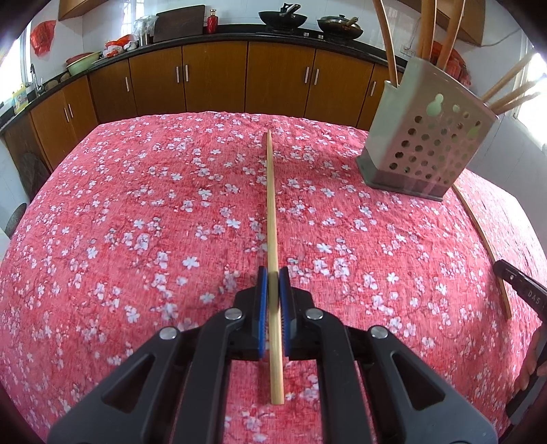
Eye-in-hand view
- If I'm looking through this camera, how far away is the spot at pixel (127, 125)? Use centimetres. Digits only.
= 25.2
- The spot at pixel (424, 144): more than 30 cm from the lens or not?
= No.
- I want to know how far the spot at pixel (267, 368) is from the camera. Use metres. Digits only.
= 0.095
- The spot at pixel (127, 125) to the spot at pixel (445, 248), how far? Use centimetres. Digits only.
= 46.1
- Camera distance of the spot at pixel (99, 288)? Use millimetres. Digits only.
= 105
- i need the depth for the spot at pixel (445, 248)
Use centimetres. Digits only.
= 16.0
